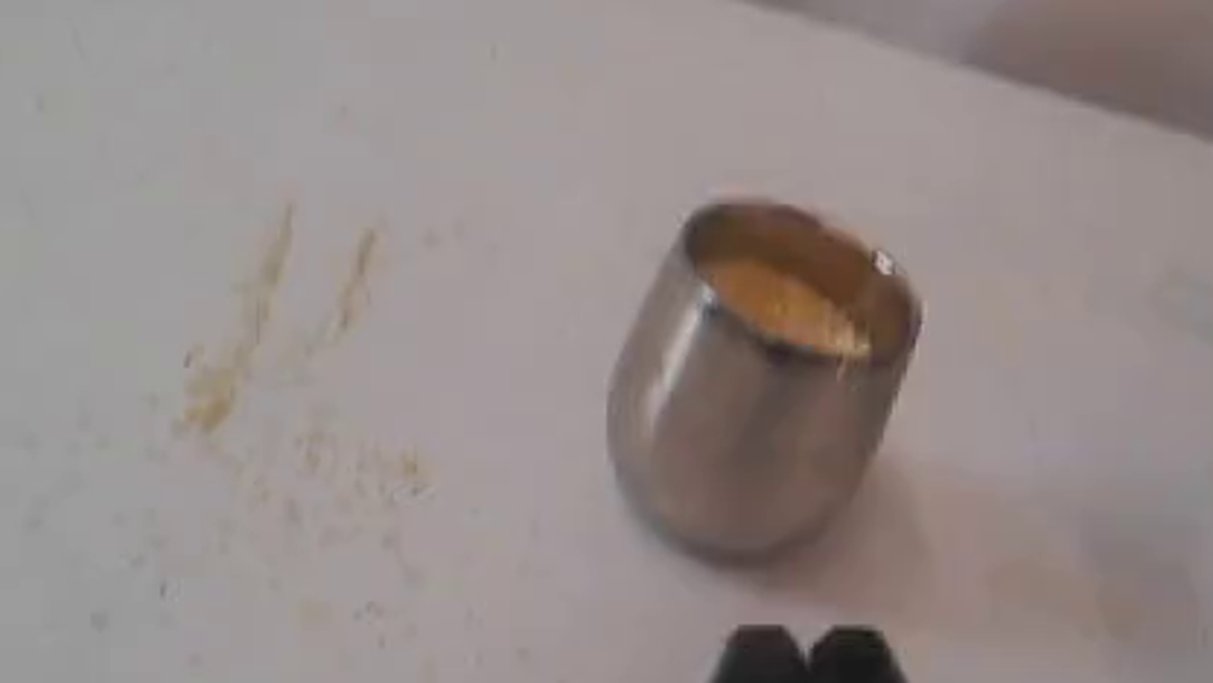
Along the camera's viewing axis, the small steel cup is 348 millimeters out.
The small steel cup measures 68 millimeters across.
